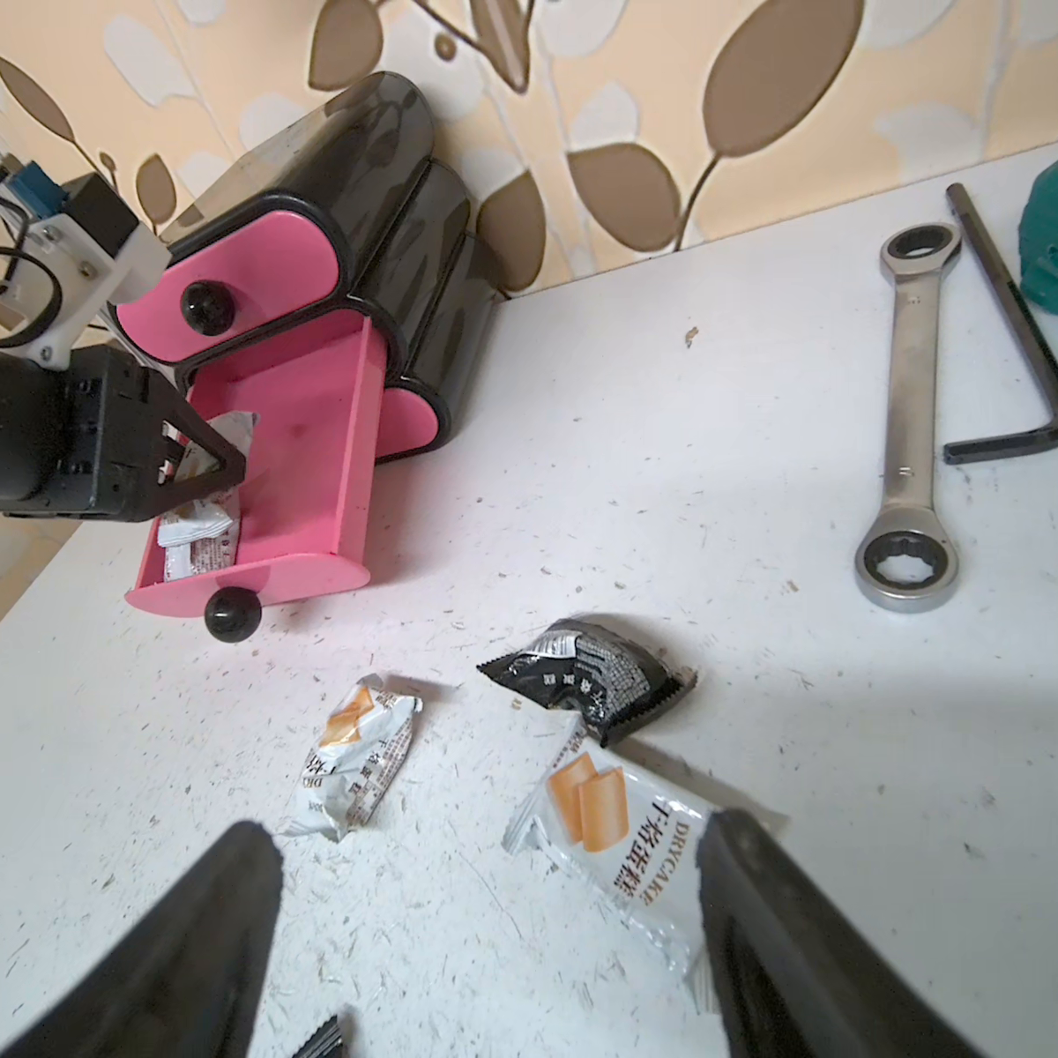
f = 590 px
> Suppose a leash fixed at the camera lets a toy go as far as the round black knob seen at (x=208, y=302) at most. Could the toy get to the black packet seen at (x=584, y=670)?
yes
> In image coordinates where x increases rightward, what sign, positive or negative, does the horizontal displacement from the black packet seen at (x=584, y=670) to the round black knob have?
negative
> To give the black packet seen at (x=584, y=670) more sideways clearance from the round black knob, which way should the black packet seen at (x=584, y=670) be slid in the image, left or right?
right
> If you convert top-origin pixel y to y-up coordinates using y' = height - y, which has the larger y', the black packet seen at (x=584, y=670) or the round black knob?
the round black knob
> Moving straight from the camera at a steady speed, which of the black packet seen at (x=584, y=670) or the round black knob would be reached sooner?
the black packet
